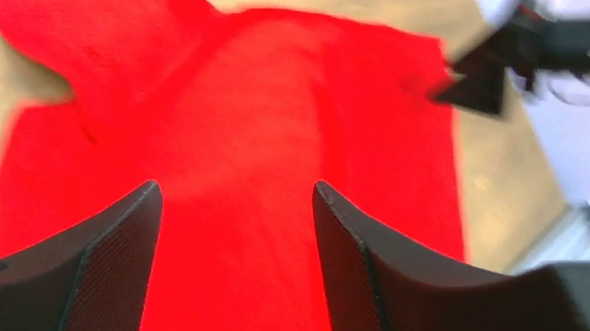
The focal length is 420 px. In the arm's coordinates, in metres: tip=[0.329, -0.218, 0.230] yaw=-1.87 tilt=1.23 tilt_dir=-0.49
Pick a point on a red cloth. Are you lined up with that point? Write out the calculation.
Red cloth: pixel (241, 108)
Going straight down, the gripper lands at: (117, 232)
Error right in the picture ≈ 0.106 m
Error up in the picture ≈ 0.123 m
Picture right, in the arm's axes = (cos(yaw), sin(yaw)) = (cos(-1.87), sin(-1.87)) = (-0.295, -0.956)
Picture up, in the arm's axes = (-sin(yaw), cos(yaw)) = (0.956, -0.295)
Move = error right × picture right + error up × picture up = 0.106 × (-0.295, -0.956) + 0.123 × (0.956, -0.295) = (0.086, -0.138) m
Target = tip + move = (0.329, -0.218) + (0.086, -0.138) = (0.415, -0.356) m
Length of the move = √(0.086² + (-0.138)²) = 0.163 m
Lined up (within 0.02 m)? 0.163 ≥ 0.02, so no
